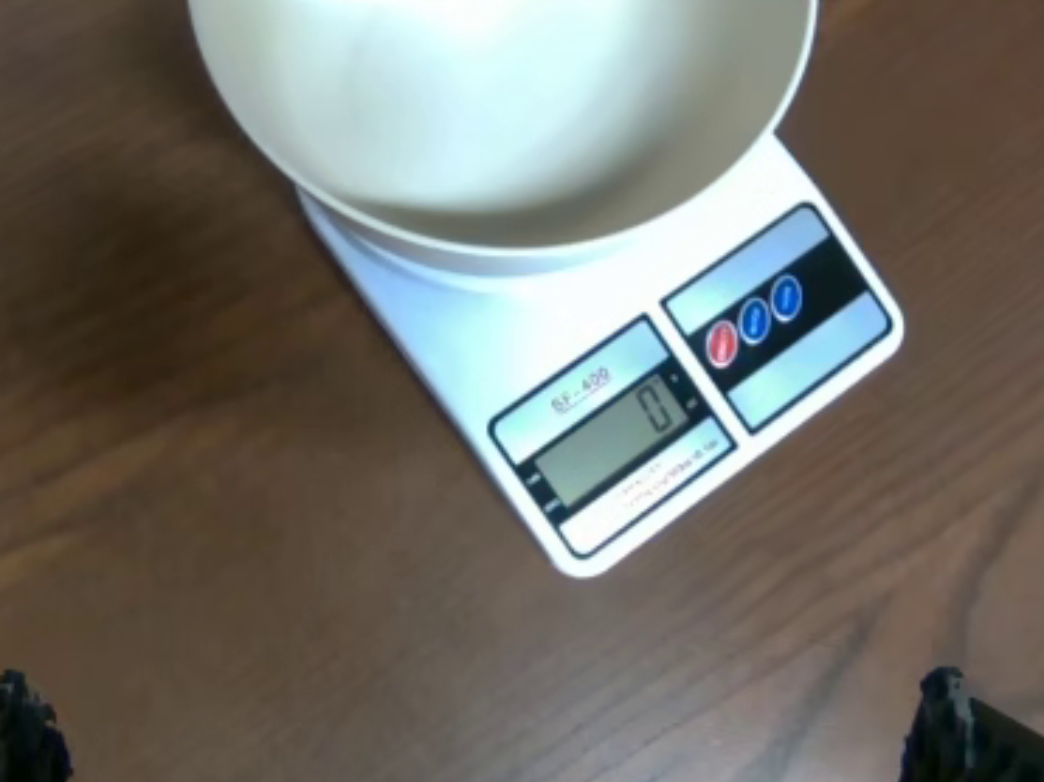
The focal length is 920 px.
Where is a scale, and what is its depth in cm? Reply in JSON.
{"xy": [623, 372], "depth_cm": 30.6}
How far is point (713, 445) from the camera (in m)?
0.308
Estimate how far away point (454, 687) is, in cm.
30.2
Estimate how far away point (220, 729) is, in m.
0.296
